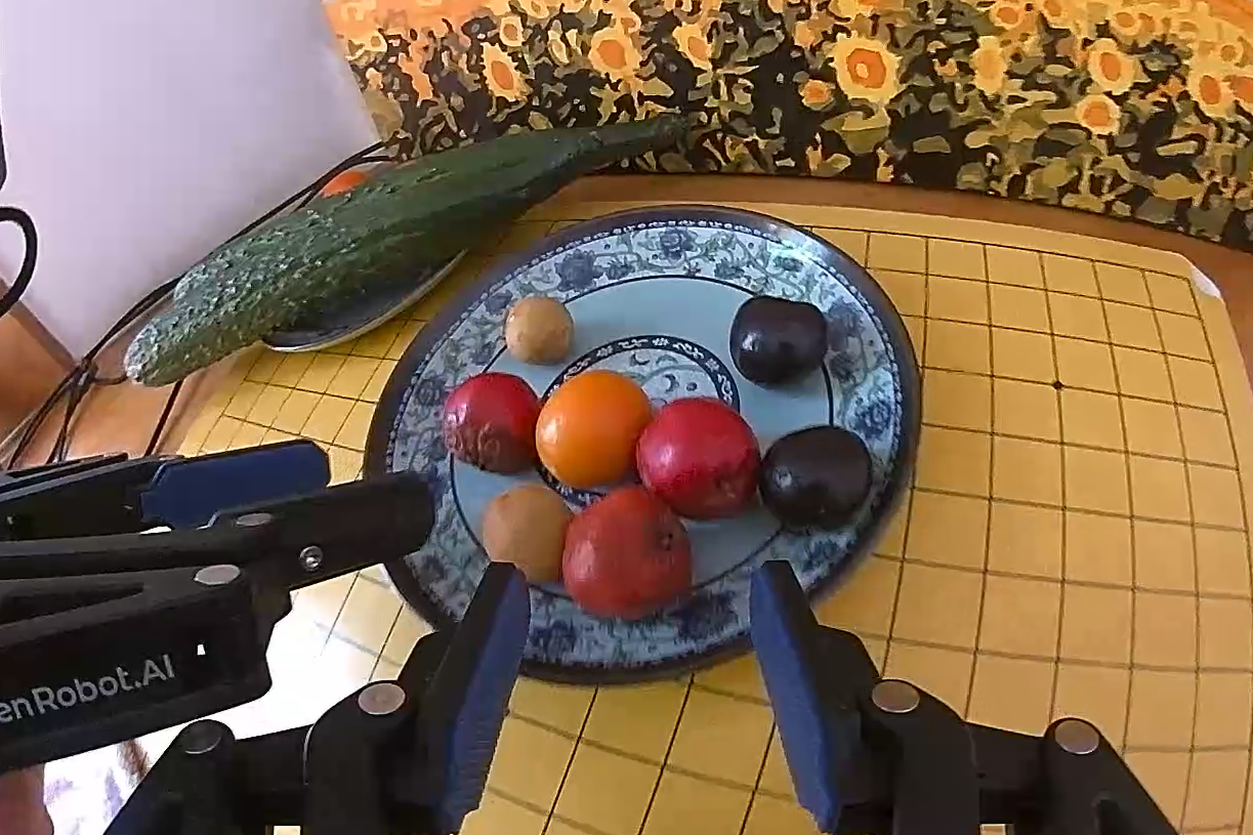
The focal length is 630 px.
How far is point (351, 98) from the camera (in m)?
0.350
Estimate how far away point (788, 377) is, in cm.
18.1
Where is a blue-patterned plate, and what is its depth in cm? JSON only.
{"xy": [858, 300], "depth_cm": 19.1}
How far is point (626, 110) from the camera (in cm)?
27.1
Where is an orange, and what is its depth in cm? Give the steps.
Position in the image: (593, 426)
Edge pixels: (572, 489), (609, 371)
Apparent size = √((609 − 572)² + (489 − 371)²) = 124 px
Real size ≈ 3.4 cm
Distance from the camera = focal length × real size ÷ apparent size = 630 × 3.4 ÷ 124 = 17.3 cm
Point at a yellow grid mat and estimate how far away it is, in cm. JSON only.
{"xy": [1050, 546], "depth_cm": 14.6}
